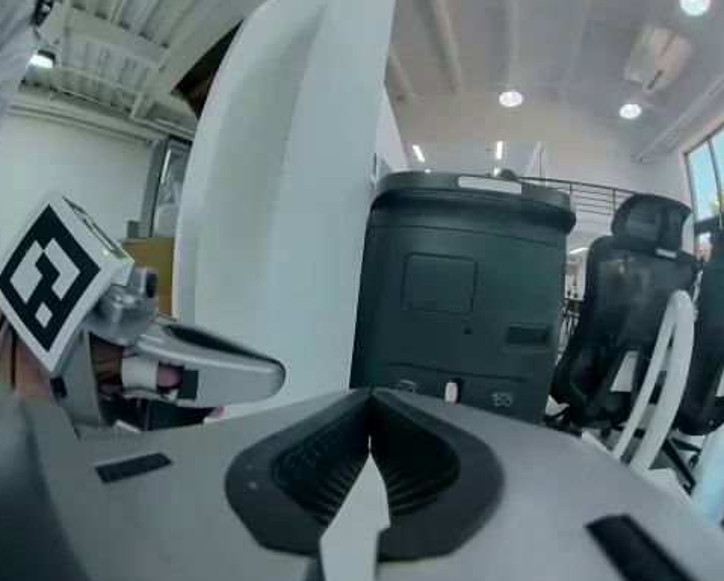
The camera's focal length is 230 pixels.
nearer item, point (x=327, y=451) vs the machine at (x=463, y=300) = point (x=327, y=451)
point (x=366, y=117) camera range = 0.41 m
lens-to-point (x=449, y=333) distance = 0.48 m
